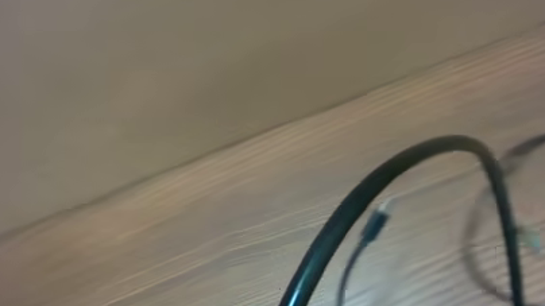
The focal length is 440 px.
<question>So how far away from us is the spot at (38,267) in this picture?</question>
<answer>About 592 mm</answer>
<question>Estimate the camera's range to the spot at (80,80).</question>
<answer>About 476 mm</answer>
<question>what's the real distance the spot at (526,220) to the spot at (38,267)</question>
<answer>About 621 mm</answer>
